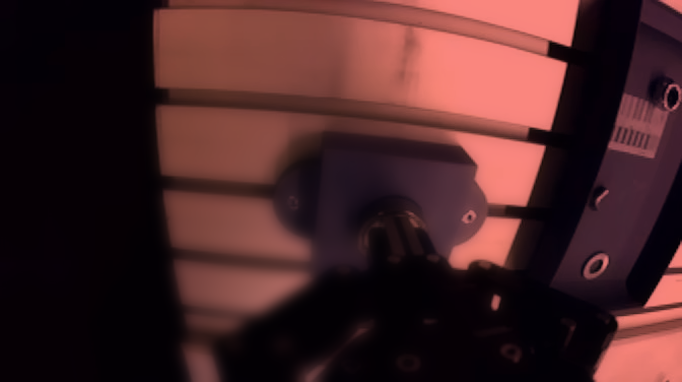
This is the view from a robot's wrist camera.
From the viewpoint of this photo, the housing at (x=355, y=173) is 178 millimeters away.
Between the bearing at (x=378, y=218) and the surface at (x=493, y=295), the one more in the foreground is the surface at (x=493, y=295).
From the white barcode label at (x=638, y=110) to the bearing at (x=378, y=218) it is 179 millimeters.
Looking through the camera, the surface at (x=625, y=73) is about 145 millimeters away.
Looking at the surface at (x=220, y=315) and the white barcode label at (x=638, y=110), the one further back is the surface at (x=220, y=315).
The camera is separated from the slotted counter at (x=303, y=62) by 176 millimeters.
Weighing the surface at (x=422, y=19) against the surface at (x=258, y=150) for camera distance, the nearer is the surface at (x=422, y=19).
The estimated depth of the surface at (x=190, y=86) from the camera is 181 millimeters.
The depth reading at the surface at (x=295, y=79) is 181 millimeters.
